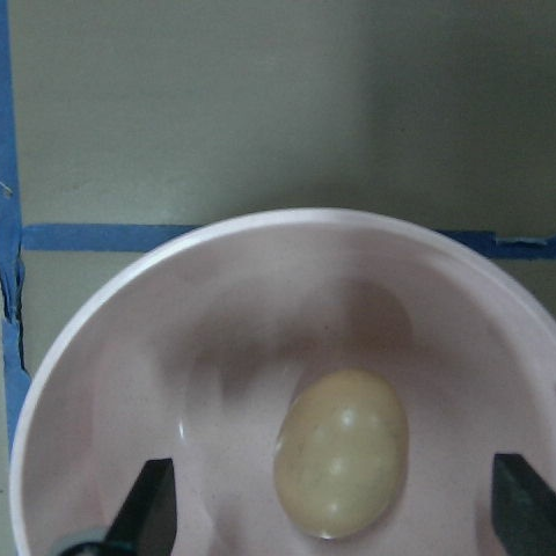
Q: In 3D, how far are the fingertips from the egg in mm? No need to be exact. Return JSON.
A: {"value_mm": 11}
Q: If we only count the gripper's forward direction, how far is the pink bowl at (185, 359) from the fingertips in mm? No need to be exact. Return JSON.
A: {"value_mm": 29}
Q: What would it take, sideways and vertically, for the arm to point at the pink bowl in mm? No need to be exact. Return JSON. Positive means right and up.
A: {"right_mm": -48, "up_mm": 27}
